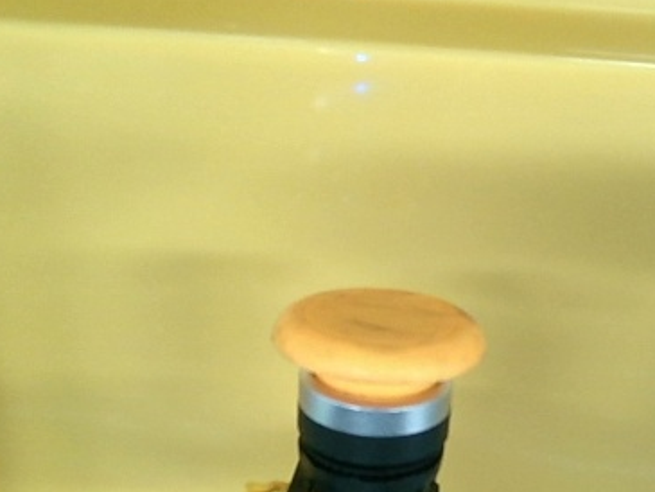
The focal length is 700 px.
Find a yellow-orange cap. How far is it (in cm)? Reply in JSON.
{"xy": [377, 345], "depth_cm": 12.9}
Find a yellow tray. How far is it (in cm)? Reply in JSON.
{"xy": [126, 133], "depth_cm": 19.7}
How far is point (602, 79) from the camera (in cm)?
19.8
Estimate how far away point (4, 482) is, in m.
0.230
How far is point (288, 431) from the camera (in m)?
0.234
